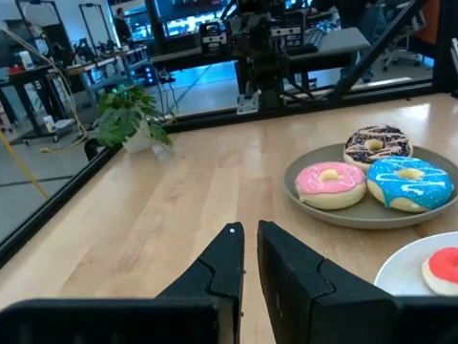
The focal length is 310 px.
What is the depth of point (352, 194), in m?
0.36
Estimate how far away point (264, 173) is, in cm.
49.9
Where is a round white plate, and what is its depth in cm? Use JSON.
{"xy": [399, 280], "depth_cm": 25.1}
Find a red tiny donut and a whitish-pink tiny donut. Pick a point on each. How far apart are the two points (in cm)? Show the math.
Red tiny donut: at (449, 258), depth ~ 25.4 cm
Whitish-pink tiny donut: at (331, 182), depth ~ 38.1 cm
Offset in the image plane ~ 8.1 cm
Depth offset = 38.1 - 25.4 = 12.7 cm
Straight-line distance = sqrt(offset in the image plane**2 + depth offset**2) = sqrt(8.1**2 + 12.7**2) = 15.1 cm
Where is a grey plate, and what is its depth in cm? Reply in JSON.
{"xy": [366, 215], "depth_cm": 34.8}
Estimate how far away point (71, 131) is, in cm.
407.4
